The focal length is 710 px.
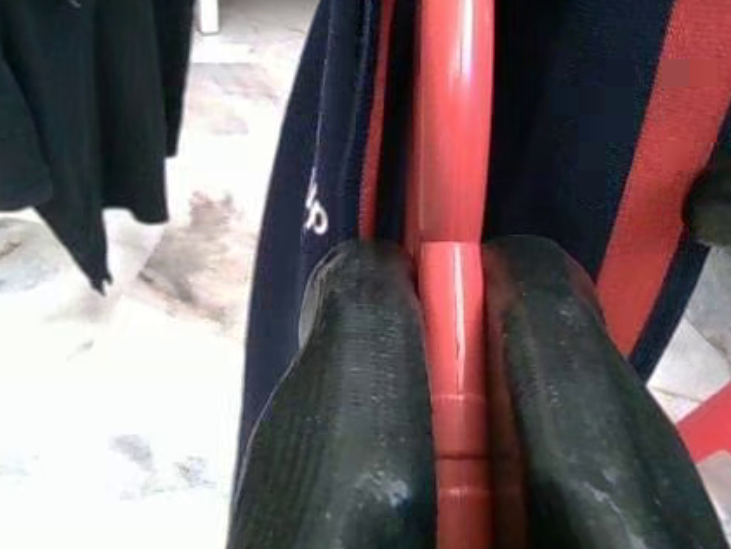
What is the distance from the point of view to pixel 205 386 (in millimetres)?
941

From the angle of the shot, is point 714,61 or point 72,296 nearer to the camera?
point 714,61

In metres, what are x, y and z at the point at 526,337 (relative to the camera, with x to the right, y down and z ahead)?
(0.016, 0.006, 0.069)

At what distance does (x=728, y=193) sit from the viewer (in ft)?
0.359

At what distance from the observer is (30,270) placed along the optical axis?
3.352 feet

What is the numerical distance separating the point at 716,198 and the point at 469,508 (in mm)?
71

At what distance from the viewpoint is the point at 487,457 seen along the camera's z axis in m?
0.072

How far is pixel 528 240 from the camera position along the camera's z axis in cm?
8.6

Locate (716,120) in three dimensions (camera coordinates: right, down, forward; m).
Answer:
(0.055, -0.024, 0.106)

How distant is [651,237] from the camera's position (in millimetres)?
118

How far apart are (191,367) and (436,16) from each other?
0.918 metres

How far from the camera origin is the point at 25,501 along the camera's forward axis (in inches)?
32.52

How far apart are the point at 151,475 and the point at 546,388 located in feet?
2.860

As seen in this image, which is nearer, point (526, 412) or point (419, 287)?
point (526, 412)

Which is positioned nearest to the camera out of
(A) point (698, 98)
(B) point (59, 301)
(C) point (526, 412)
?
(C) point (526, 412)

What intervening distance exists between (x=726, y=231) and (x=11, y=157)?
24.76 inches

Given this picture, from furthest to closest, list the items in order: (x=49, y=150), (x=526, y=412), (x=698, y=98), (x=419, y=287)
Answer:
(x=49, y=150), (x=698, y=98), (x=419, y=287), (x=526, y=412)

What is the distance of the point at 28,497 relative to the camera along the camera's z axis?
2.719 ft

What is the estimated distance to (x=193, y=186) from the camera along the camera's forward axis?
3.830 ft

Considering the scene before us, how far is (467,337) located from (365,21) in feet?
0.163

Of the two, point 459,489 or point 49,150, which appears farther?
point 49,150

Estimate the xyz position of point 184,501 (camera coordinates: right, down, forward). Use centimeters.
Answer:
(-21.0, 26.4, 84.6)

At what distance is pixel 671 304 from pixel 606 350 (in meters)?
0.068
